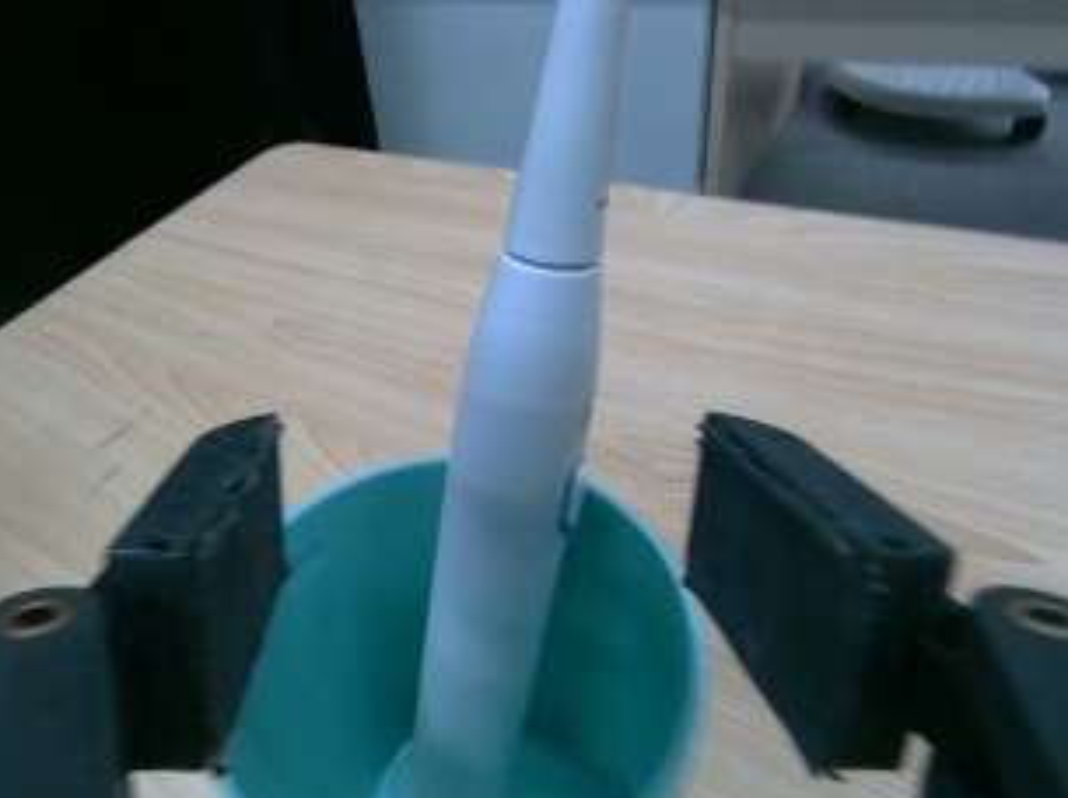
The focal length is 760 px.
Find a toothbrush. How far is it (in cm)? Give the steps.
Location: (526, 404)
Edges: (456, 410), (587, 430)
Size in the image = √((587 - 456)² + (430 - 410)²) = 133 px
Actual size ≈ 2.2 cm
Distance = focal length · actual size / size in the image = 760 · 2.2 / 133 = 12.6 cm
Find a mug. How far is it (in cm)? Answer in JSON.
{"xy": [639, 607], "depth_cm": 14.8}
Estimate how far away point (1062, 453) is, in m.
0.254
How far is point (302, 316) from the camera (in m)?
0.392
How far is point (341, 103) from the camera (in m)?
1.333
